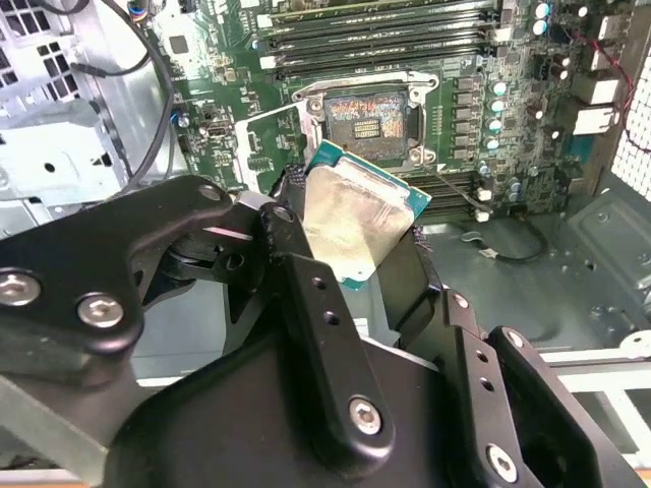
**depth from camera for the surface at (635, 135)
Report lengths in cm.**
Around 24.9 cm.

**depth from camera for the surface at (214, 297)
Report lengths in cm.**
Around 30.9 cm.

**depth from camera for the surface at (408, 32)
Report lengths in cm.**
Around 25.9 cm.

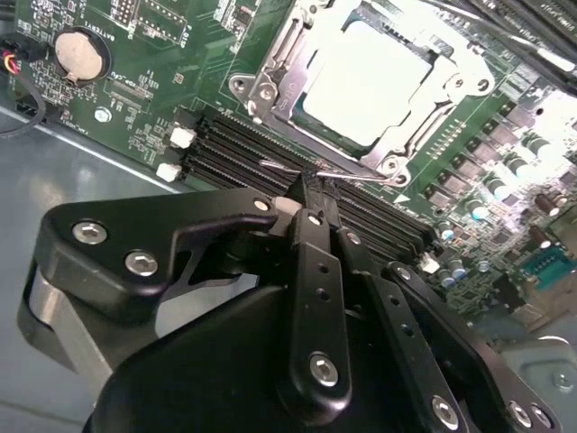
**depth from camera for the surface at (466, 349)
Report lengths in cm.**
Around 9.3 cm.

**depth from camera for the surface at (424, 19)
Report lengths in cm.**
Around 14.3 cm.

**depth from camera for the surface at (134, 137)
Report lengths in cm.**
Around 18.0 cm.

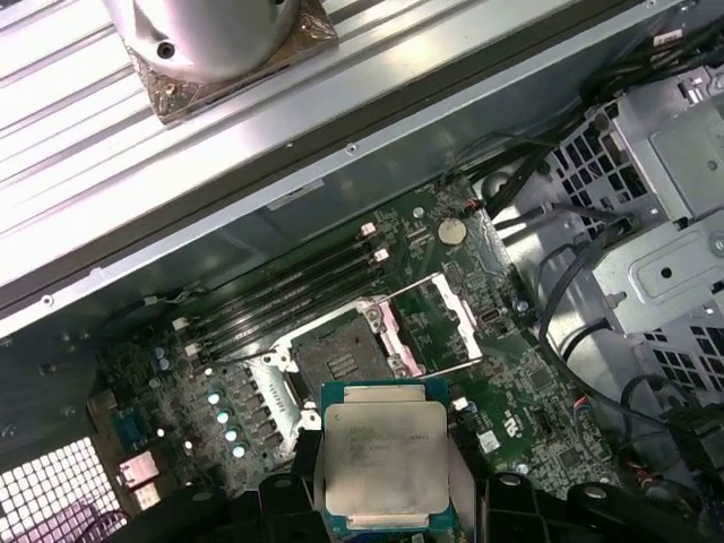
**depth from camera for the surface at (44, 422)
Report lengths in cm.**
Around 24.3 cm.

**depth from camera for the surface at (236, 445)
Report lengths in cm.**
Around 31.7 cm.

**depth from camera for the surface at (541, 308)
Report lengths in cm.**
Around 33.0 cm.

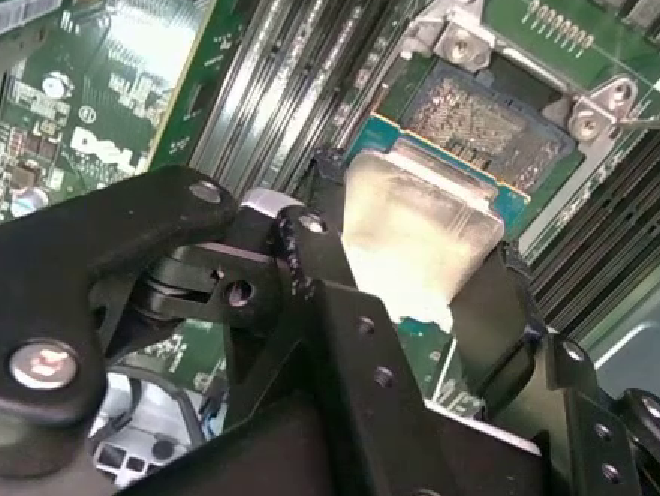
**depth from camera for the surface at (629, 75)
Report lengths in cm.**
Around 17.0 cm.

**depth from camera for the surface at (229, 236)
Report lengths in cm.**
Around 10.9 cm.

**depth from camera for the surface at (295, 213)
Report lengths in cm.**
Around 11.6 cm.

